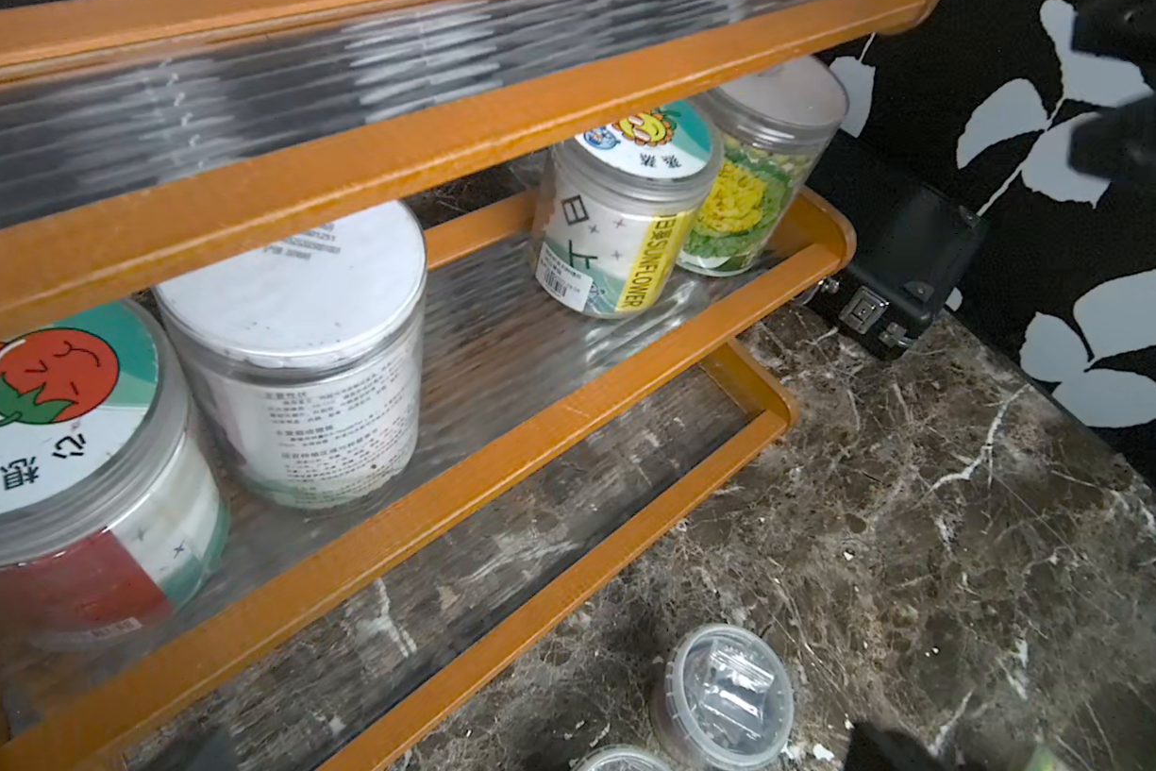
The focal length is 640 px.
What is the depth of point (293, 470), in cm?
23.0
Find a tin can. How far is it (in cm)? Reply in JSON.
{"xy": [629, 177], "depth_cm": 28.3}
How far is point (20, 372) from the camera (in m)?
0.176
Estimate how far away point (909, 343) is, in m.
0.575
